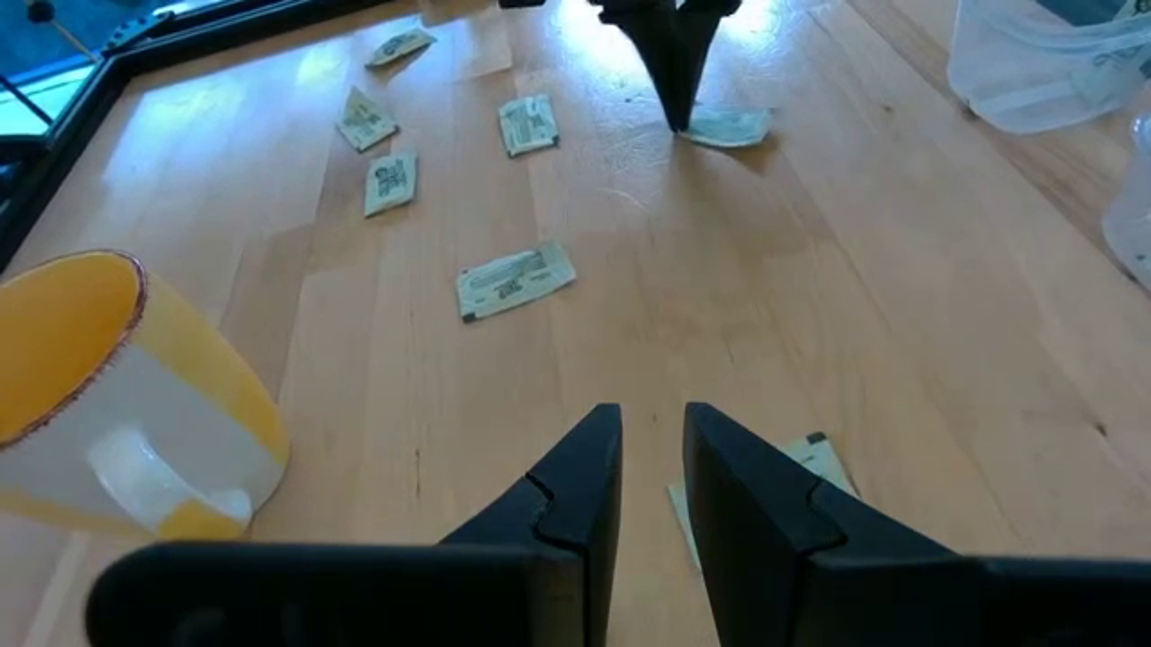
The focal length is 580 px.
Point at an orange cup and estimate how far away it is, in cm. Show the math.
Position in the image: (108, 405)
Opposite edges: (144, 274), (144, 531)
Size in the image = 531 − 274 = 257 px
Real size ≈ 8.4 cm
Depth = focal length × real size ÷ size in the image = 580 × 8.4 ÷ 257 = 19.0 cm
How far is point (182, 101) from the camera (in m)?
0.520
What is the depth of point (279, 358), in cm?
30.2
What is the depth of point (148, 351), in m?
0.183
